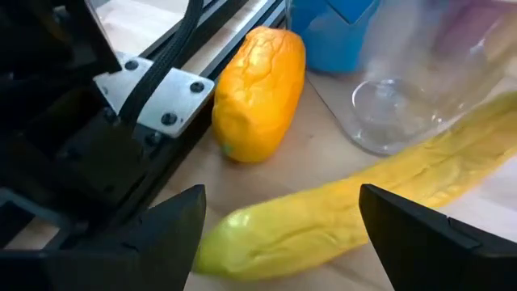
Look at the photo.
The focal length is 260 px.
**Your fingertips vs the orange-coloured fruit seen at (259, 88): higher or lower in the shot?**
lower

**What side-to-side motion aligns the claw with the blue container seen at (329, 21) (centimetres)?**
3.9cm right

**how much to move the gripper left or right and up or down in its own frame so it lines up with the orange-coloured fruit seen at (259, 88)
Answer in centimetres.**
1.1cm left, then 3.8cm up

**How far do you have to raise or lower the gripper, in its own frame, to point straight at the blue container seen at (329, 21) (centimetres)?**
7.7cm up

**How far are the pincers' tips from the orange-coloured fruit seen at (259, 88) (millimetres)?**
59mm

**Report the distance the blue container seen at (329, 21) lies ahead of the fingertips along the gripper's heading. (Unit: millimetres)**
110mm

